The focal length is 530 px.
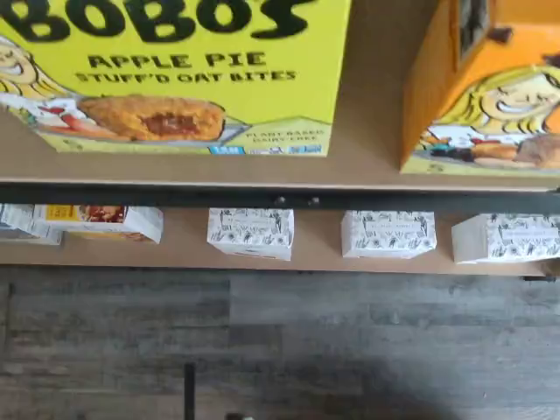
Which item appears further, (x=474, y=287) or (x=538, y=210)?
(x=474, y=287)

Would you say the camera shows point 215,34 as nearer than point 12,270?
Yes

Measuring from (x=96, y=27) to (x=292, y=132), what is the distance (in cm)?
11.2

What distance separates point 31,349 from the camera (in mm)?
1006

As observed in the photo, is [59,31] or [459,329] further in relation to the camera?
[459,329]

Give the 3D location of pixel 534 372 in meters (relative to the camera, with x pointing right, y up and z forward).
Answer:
(0.449, -0.277, 0.967)

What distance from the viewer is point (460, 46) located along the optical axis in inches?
7.34

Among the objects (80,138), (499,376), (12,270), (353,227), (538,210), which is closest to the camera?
(80,138)

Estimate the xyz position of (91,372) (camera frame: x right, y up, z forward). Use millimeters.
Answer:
(-367, -286, 995)

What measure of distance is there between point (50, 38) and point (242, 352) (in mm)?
864

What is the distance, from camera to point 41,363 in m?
1.001

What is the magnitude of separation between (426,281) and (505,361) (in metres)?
0.198

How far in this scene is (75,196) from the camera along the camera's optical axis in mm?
339

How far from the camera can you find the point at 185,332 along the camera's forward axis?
39.43 inches

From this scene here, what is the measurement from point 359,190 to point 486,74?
0.136m

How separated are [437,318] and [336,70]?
0.859 metres

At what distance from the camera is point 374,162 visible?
29.9 centimetres

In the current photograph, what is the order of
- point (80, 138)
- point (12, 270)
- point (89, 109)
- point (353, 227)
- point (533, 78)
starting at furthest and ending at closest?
point (12, 270), point (353, 227), point (80, 138), point (89, 109), point (533, 78)

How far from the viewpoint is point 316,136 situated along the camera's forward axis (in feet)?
0.885

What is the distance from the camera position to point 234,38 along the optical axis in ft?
0.604

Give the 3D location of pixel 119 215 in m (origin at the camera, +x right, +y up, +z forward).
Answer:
(-0.242, 0.006, 0.762)

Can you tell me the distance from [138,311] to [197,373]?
16.2 centimetres

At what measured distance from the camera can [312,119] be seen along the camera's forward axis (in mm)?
250
